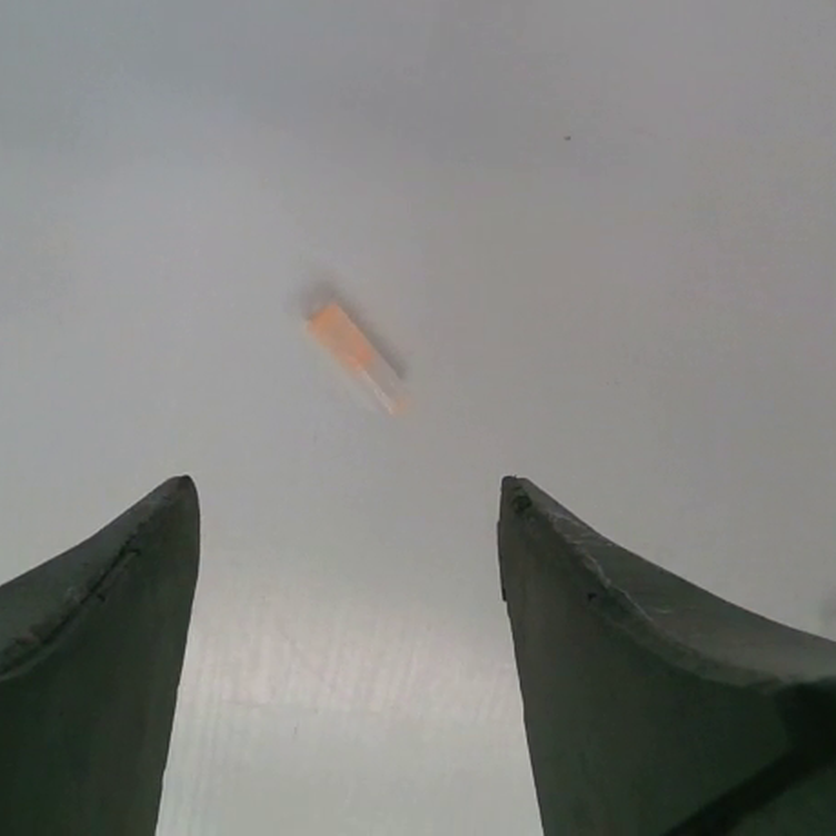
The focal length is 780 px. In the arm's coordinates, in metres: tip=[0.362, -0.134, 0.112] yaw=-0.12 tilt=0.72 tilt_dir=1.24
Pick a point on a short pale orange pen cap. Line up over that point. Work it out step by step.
Short pale orange pen cap: at (338, 335)
Going straight down, the gripper lands at: (293, 402)
Offset right in the image ≈ 0.014 m
Offset up in the image ≈ 0.022 m
Image right, in the arm's axes = (cos(yaw), sin(yaw)) = (cos(-0.12), sin(-0.12)) = (0.993, -0.120)
Image up, in the arm's axes = (-sin(yaw), cos(yaw)) = (0.120, 0.993)
Move = offset right × image right + offset up × image up = 0.014 × (0.993, -0.120) + 0.022 × (0.120, 0.993) = (0.017, 0.020) m
Target = tip + move = (0.362, -0.134) + (0.017, 0.020) = (0.379, -0.114) m
Distance to move = √(0.017² + 0.020²) = 0.026 m
Lined up already (within 0.02 m)? 0.026 ≥ 0.02, so no
